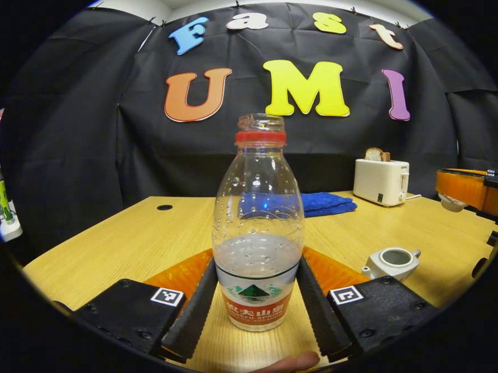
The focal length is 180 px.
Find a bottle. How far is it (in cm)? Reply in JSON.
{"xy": [257, 229], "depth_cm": 9.3}
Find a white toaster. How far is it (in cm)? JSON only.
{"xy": [381, 175], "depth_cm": 47.8}
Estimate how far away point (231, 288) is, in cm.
9.6
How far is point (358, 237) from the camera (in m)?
0.309
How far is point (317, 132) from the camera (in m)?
0.634
